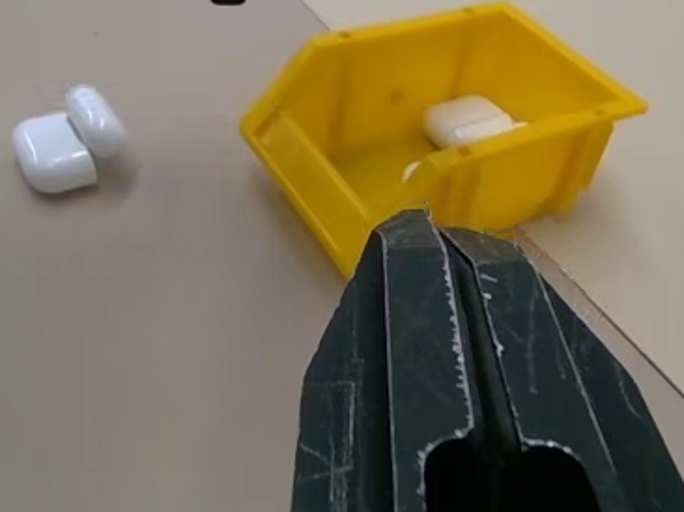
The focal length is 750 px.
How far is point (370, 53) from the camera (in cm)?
38.1
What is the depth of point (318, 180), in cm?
34.3
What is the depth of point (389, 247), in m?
0.075
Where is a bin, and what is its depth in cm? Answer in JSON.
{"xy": [441, 129], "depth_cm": 42.1}
